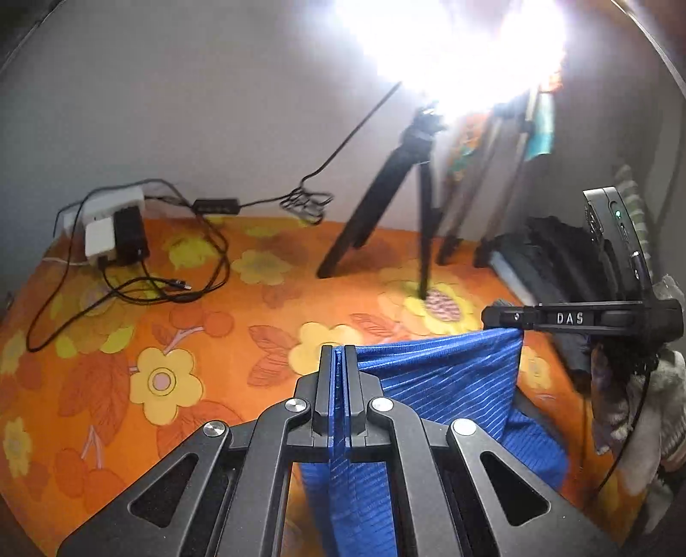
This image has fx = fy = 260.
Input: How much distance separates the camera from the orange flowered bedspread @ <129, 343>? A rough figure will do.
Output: Around 18 centimetres.
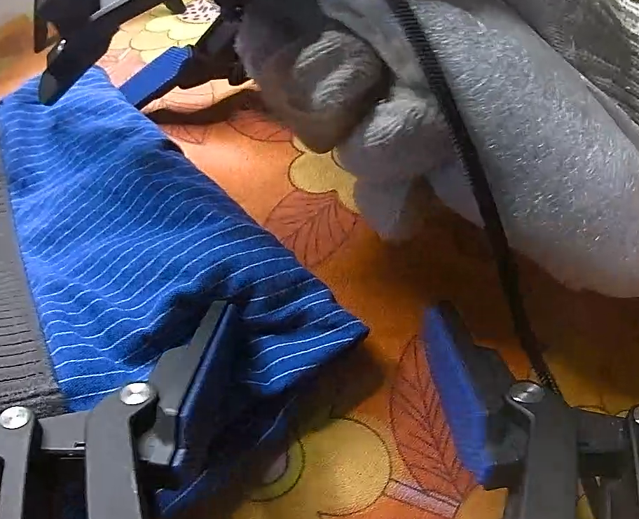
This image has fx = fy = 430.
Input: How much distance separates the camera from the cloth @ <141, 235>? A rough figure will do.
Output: Around 13 centimetres.
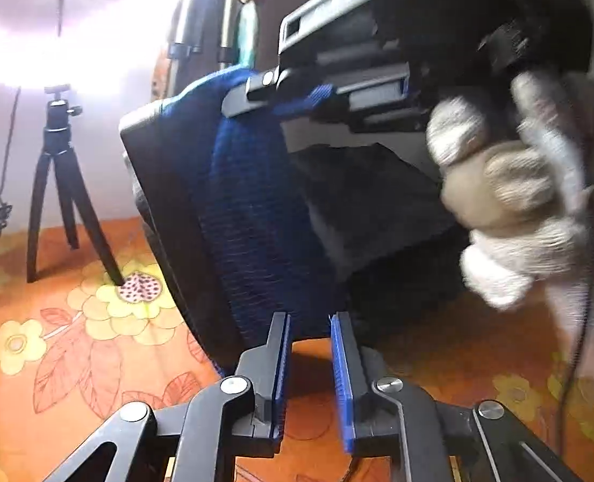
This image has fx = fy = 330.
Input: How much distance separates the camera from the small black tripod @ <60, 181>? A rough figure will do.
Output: Around 30 centimetres.
